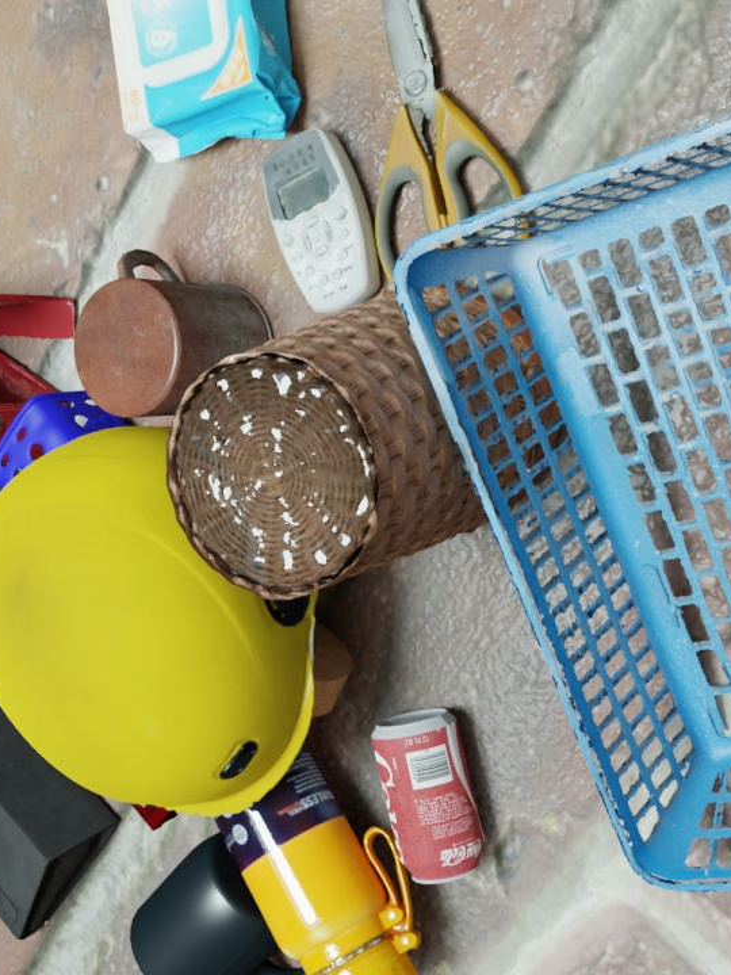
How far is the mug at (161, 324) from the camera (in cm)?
81.4
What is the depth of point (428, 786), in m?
0.74
